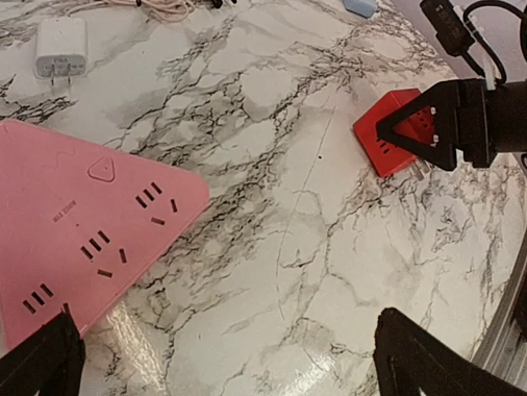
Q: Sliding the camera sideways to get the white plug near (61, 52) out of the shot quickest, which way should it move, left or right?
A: right
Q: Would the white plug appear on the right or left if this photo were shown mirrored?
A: right
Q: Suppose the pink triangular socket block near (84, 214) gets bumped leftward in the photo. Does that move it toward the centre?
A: no
